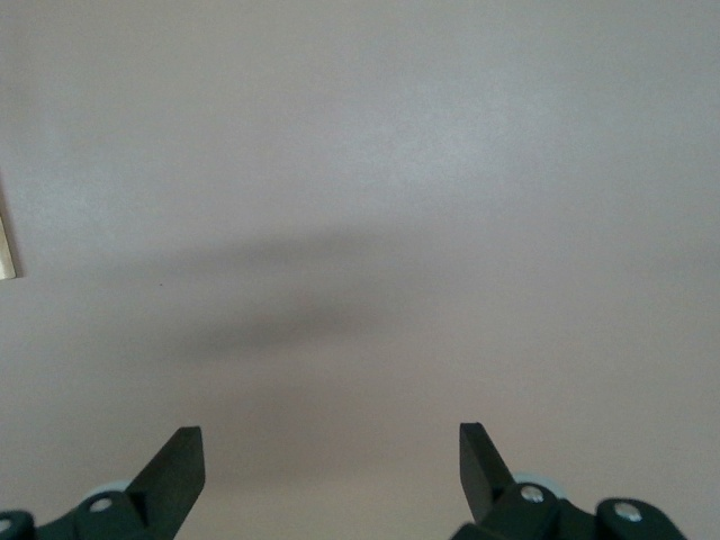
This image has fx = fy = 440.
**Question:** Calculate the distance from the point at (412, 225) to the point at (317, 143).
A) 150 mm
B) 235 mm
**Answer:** A

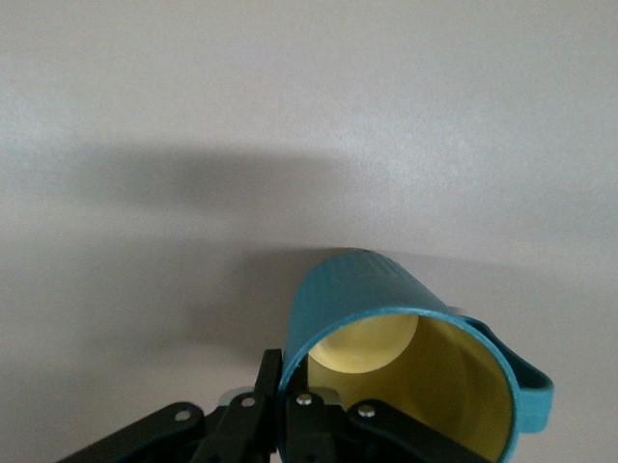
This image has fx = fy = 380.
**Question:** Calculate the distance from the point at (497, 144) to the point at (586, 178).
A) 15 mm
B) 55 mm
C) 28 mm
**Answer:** B

